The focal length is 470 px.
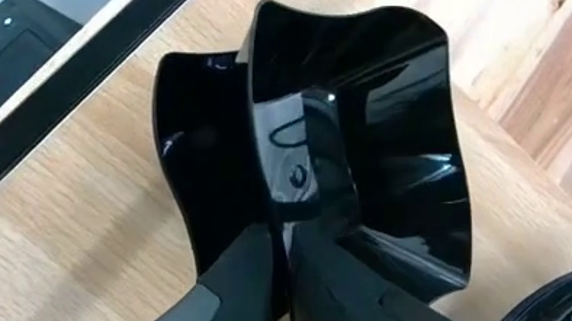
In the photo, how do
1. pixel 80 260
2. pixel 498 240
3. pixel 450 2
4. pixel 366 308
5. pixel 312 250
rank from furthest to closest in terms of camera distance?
pixel 450 2
pixel 498 240
pixel 80 260
pixel 312 250
pixel 366 308

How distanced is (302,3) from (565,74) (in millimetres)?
342

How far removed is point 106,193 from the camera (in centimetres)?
16.6

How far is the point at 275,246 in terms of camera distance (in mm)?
101

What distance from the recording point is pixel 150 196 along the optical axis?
17.1cm

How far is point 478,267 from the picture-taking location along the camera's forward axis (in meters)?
0.211

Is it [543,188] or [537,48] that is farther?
[537,48]

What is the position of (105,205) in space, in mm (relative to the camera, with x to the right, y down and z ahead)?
(-66, 16, 166)

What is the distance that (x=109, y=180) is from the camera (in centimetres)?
16.7

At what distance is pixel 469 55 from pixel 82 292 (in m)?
0.366

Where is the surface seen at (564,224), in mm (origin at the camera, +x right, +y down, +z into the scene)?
(129, 30, 230)

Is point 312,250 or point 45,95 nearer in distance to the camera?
point 312,250

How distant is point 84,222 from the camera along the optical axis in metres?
0.163

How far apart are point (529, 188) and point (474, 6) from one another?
24.8cm

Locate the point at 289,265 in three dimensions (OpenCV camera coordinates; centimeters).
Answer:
(0.1, 2.2, 10.1)

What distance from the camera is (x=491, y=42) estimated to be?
421 mm

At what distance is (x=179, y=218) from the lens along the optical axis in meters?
0.174

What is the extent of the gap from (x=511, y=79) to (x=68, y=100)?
37.9 centimetres

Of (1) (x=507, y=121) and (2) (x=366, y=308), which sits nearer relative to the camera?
(2) (x=366, y=308)

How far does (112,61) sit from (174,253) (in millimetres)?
75

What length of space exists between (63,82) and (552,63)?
425mm

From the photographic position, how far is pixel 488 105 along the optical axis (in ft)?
1.349

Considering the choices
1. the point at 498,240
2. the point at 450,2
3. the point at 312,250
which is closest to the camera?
the point at 312,250
